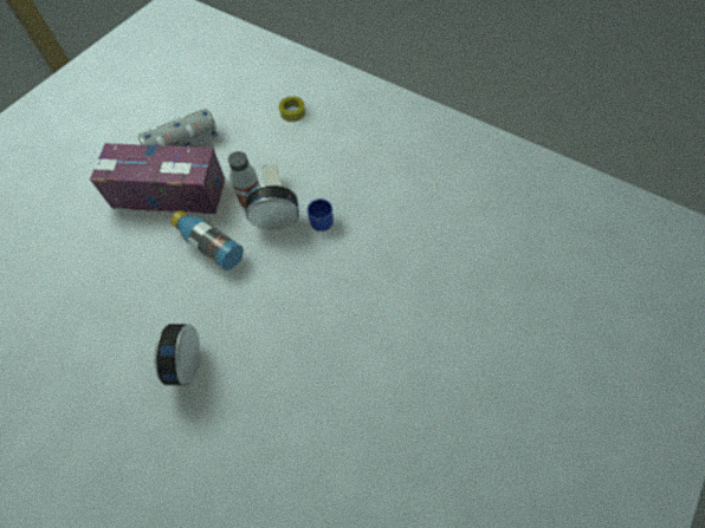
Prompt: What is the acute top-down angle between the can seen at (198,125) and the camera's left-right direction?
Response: Approx. 30 degrees.

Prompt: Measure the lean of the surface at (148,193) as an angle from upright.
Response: Approx. 0 degrees.

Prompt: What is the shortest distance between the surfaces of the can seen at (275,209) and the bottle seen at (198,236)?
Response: Approx. 39 millimeters.

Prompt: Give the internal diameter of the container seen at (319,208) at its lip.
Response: Approx. 39 millimeters.

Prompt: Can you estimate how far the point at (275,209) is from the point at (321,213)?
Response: Approx. 93 millimeters.

